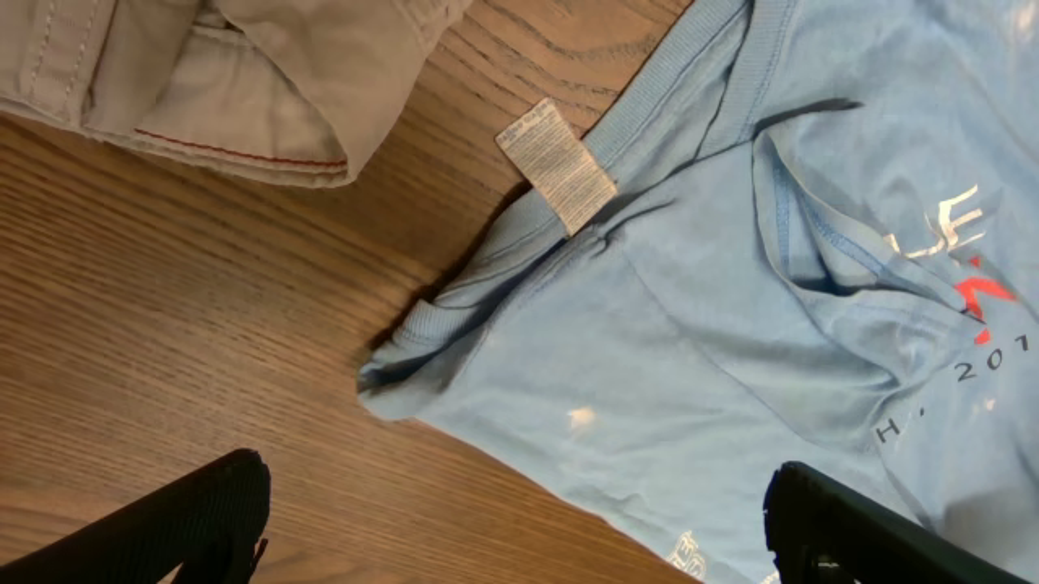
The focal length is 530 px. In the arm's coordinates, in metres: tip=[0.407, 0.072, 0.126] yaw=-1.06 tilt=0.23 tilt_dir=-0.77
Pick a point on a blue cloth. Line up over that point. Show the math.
Blue cloth: at (781, 315)
Where the gripper would land: (448, 254)
Offset right in the image: about 0.157 m
Offset up in the image: about -0.037 m
Image right, in the arm's axes = (cos(yaw), sin(yaw)) = (cos(-1.06), sin(-1.06)) = (0.489, -0.872)
Image up, in the arm's axes = (-sin(yaw), cos(yaw)) = (0.872, 0.489)
Move = offset right * image right + offset up * image up = 0.157 * (0.489, -0.872) + (-0.037) * (0.872, 0.489) = (0.045, -0.155) m
Goal = tip + move = (0.407, 0.072) + (0.045, -0.155) = (0.452, -0.083) m
Distance to move = sqrt(0.045^2 + (-0.155)^2) = 0.161 m
Already lined up (within 0.02 m)? 0.161 >= 0.02, so no
